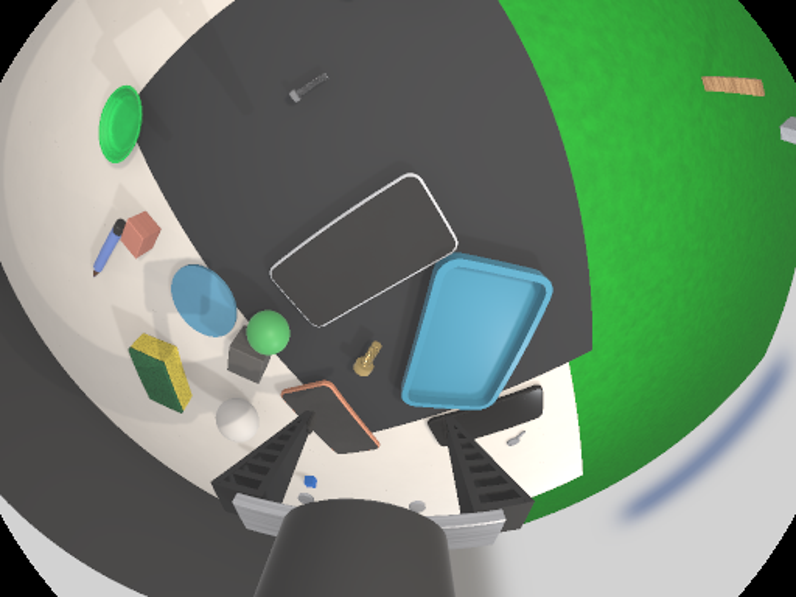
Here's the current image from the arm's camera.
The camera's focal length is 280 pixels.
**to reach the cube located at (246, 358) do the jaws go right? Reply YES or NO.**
NO

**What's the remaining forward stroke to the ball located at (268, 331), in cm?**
approx. 8.5 cm

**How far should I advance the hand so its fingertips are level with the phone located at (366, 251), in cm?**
approx. 9.3 cm

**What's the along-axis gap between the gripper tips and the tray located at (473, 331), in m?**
approx. 0.128 m

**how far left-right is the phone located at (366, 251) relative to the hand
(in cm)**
1.5 cm to the left

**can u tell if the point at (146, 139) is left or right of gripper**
left

